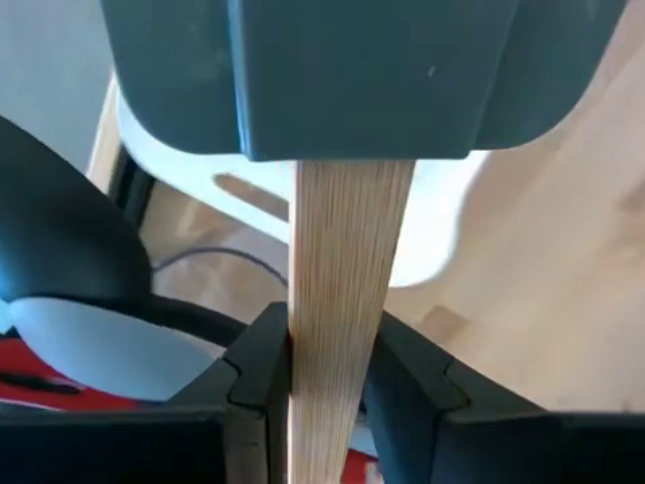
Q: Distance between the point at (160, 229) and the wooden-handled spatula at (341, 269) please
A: About 220mm.
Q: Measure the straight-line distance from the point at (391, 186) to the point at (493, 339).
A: ~245mm
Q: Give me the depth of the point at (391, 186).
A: About 66mm from the camera.
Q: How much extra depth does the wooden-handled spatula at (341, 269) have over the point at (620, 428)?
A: Roughly 38mm farther from the camera.
